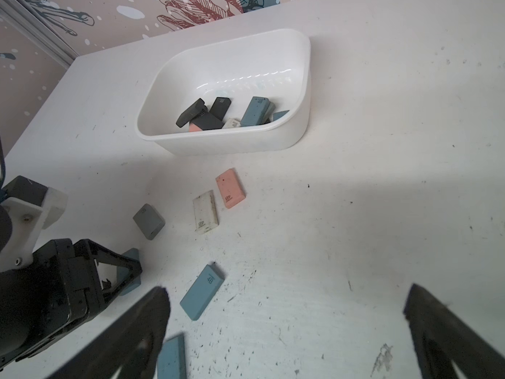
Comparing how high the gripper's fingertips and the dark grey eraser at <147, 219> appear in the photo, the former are lower.
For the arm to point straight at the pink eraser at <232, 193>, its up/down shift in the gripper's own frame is 82 mm down.
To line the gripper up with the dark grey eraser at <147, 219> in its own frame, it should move 185 mm left and 122 mm down.
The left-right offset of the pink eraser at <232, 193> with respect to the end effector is 68 mm left.
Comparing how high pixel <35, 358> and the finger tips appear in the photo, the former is lower.
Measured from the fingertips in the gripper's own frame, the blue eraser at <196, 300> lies 95 mm left, 148 mm down and 103 mm forward.
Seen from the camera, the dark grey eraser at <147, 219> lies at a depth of 323 mm.
